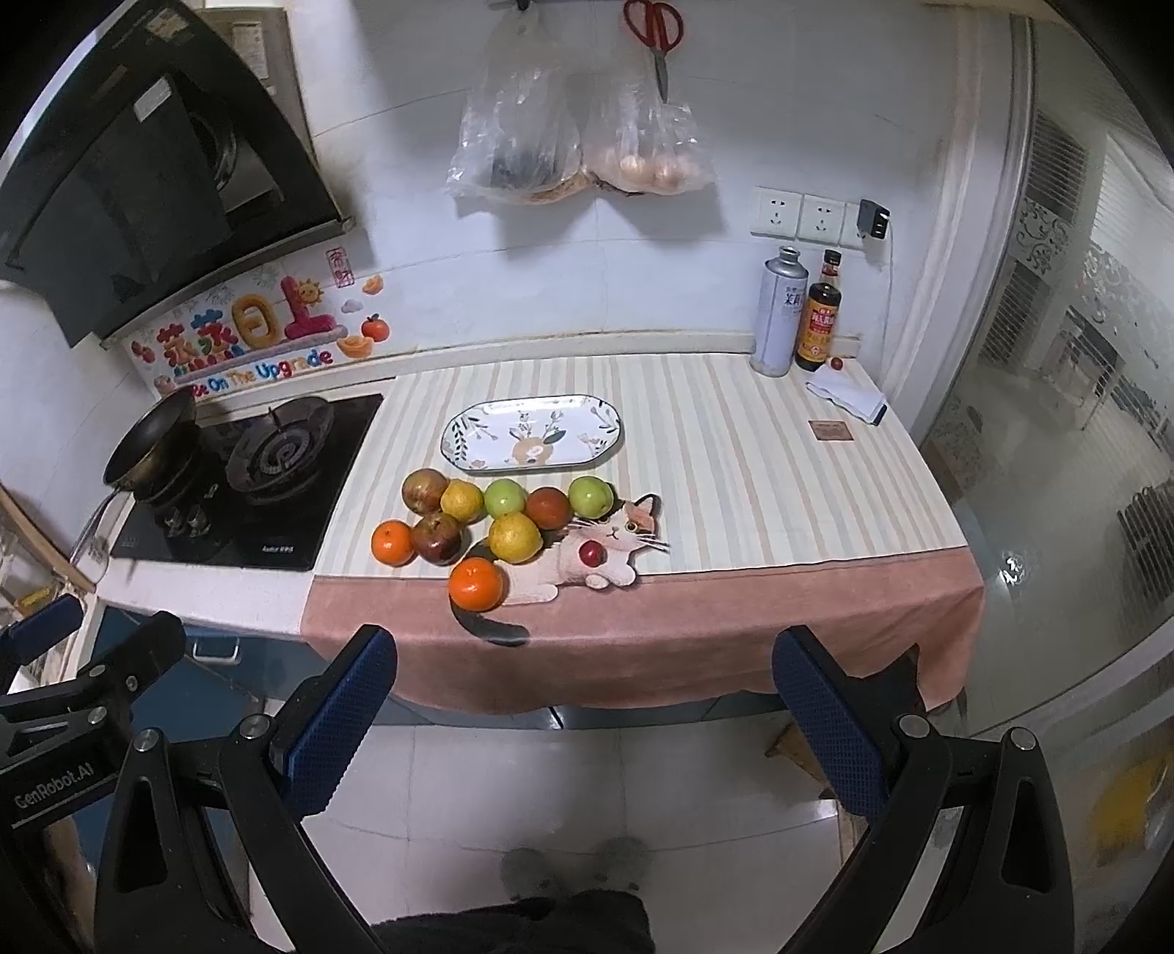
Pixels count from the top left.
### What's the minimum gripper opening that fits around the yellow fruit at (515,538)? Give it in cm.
6 cm.

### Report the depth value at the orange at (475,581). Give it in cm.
50 cm.

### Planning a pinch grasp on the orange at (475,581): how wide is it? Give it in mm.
66 mm.

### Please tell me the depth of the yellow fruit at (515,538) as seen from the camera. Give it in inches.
21 in.

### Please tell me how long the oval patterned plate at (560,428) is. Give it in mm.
279 mm.

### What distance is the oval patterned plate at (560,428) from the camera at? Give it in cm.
70 cm.

